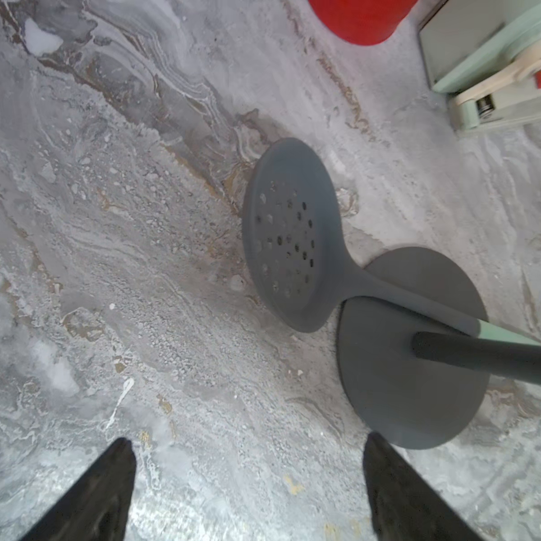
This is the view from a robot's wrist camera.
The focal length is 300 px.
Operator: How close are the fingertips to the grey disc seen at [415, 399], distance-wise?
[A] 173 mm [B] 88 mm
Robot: A
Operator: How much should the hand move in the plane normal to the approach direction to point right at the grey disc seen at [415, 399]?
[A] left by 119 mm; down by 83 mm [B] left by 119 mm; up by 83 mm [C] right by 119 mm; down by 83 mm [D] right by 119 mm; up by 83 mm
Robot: C
